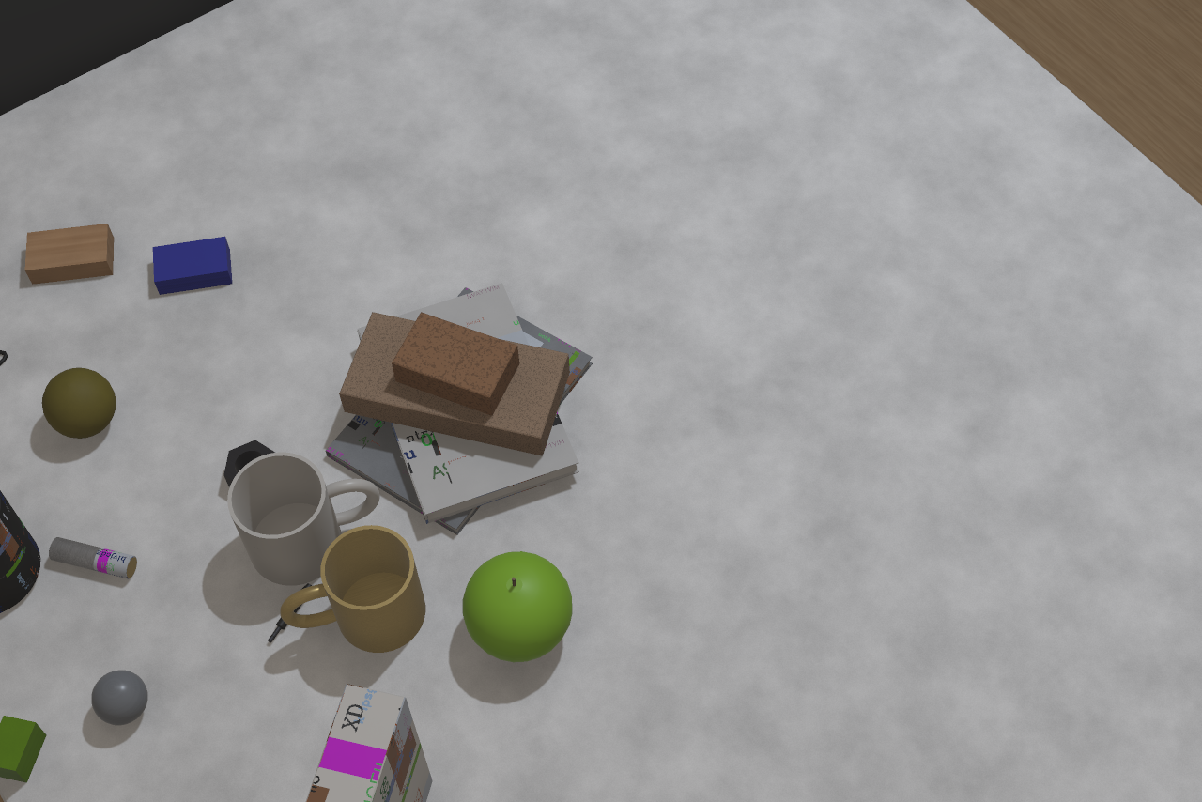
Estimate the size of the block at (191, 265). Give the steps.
True size ~ 6.5 cm
Edge pixels: (154, 271), (230, 259)
Size in pixels = sqrt((230 - 154)**2 + (271 - 259)**2) = 77 px
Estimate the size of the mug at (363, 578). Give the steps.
True size ~ 8.6 cm
Edge pixels: (344, 636), (382, 526)
Size in pixels = sqrt((382 - 344)**2 + (636 - 526)**2) = 116 px
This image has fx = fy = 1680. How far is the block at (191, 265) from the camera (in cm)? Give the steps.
Distance = focal length * true size / size in pixels = 1680 * 6.5 / 77 = 141.8 cm
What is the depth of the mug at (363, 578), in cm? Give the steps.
Distance = focal length * true size / size in pixels = 1680 * 8.6 / 116 = 124.6 cm
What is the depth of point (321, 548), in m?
1.269
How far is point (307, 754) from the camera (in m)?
1.222
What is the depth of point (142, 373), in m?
1.397
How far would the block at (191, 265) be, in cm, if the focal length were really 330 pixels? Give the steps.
Distance = focal length * true size / size in pixels = 330 * 6.5 / 77 = 27.9 cm
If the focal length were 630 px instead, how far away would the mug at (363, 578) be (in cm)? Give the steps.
Distance = focal length * true size / size in pixels = 630 * 8.6 / 116 = 46.7 cm
